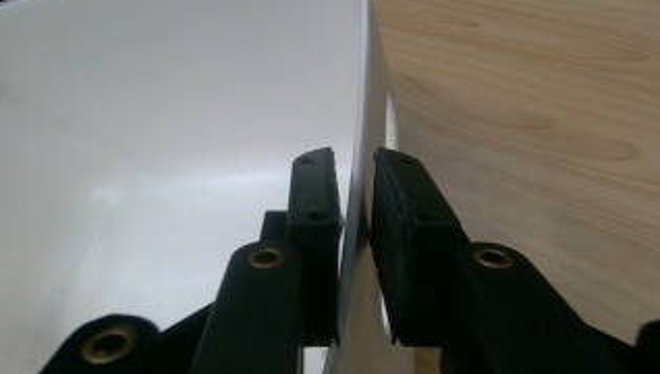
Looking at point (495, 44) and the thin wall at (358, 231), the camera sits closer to the thin wall at (358, 231).
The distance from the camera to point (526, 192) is 240 millimetres.
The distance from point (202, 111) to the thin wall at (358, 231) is 191 millimetres.
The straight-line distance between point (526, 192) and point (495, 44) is 110 millimetres.
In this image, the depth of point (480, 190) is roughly 247 millimetres.
